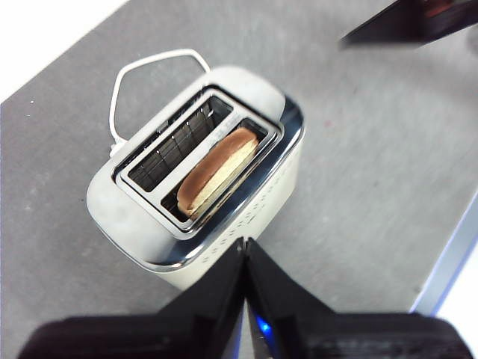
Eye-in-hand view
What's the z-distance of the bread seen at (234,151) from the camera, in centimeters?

~36 cm.

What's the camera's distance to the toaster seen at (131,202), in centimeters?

~35 cm.

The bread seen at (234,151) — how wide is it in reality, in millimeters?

~38 mm.

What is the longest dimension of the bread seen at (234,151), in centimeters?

~12 cm.

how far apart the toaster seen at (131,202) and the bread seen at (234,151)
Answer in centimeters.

~12 cm.

